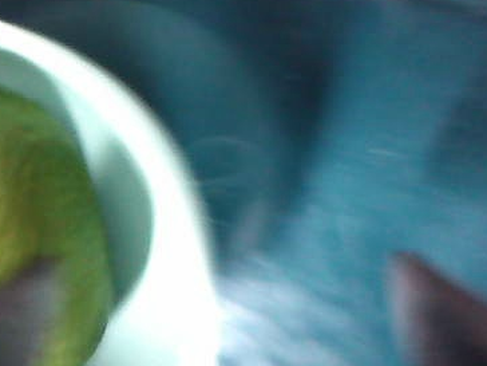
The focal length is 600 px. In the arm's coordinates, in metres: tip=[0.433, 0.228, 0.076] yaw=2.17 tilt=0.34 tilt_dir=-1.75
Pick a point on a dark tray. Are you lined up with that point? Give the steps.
Dark tray: at (368, 99)
Going straight down, the gripper lands at: (265, 219)
Error right in the image: about 0.026 m
Error up in the image: about 0.033 m
Image right, in the arm's axes = (cos(yaw), sin(yaw)) = (cos(2.17), sin(2.17)) = (-0.564, 0.826)
Image up, in the arm's axes = (-sin(yaw), cos(yaw)) = (-0.826, -0.564)
Move = error right * image right + error up * image up = 0.026 * (-0.564, 0.826) + 0.033 * (-0.826, -0.564) = (-0.042, 0.003) m
New position = tip + move = (0.433, 0.228) + (-0.042, 0.003) = (0.391, 0.231) m
Distance to move = sqrt((-0.042)^2 + 0.003^2) = 0.042 m
Lined up (within 0.02 m)? 0.042 >= 0.02, so no
